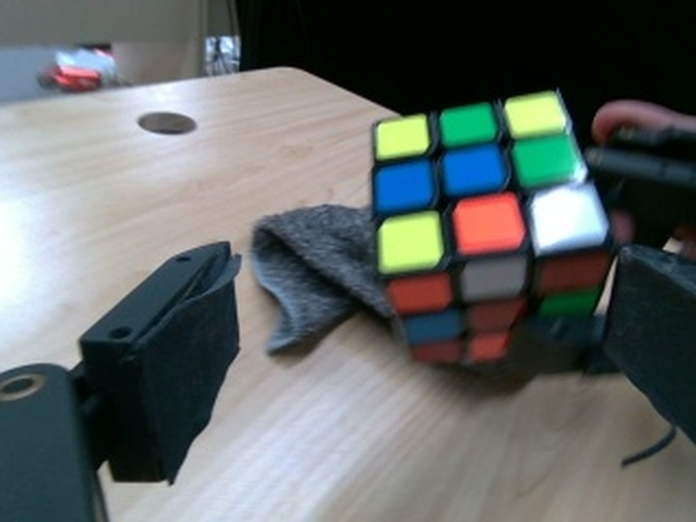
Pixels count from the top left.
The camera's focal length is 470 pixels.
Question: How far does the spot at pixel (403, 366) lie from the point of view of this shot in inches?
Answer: 9.9in

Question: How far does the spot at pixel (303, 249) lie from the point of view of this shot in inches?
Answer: 10.9in

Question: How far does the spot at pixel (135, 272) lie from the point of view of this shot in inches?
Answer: 10.7in

